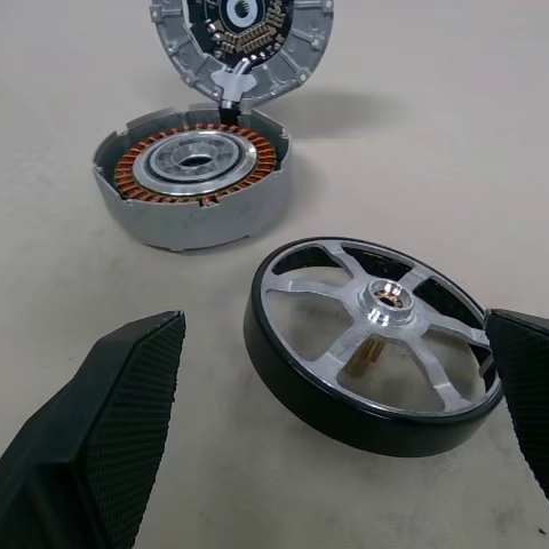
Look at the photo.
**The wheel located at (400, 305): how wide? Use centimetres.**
7.7 cm.

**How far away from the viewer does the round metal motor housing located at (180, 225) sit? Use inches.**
7.6 in.

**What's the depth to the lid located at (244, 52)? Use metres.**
0.239 m.

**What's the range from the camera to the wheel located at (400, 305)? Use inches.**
5.8 in.

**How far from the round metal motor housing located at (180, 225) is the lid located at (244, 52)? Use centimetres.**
10.8 cm.

